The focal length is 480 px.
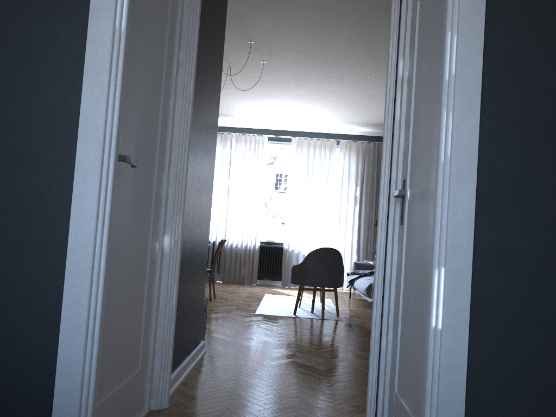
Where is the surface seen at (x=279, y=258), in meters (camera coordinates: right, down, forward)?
(0.04, 0.79, 8.91)

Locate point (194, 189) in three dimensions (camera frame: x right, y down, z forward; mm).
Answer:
(-508, -160, 2913)

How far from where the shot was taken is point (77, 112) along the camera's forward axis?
1465 millimetres

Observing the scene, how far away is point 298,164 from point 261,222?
128cm

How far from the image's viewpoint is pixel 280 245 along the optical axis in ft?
29.8

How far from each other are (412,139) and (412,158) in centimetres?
9

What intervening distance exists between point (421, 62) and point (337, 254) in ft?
11.7

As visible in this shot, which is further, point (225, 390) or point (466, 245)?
point (225, 390)

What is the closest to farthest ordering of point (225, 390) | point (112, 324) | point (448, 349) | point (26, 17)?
point (448, 349), point (26, 17), point (112, 324), point (225, 390)

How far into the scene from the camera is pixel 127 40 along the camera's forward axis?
149 centimetres

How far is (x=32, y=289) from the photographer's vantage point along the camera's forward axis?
1443mm

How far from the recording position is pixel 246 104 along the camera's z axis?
307 inches

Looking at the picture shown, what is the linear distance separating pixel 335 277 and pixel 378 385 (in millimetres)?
3216

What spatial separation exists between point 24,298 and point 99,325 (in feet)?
0.79

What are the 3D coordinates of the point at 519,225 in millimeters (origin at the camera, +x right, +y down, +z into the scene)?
(705, 26, 1403)

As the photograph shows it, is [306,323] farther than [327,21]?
Yes

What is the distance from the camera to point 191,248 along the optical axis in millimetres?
2967

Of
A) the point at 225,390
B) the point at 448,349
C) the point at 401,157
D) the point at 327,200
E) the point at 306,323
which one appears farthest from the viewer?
the point at 327,200

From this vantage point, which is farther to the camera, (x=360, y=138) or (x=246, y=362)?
(x=360, y=138)

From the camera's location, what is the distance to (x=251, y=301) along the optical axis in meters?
6.54

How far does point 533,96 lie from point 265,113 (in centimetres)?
707

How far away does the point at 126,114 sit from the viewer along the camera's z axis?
1792 millimetres

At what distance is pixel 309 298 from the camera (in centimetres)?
724
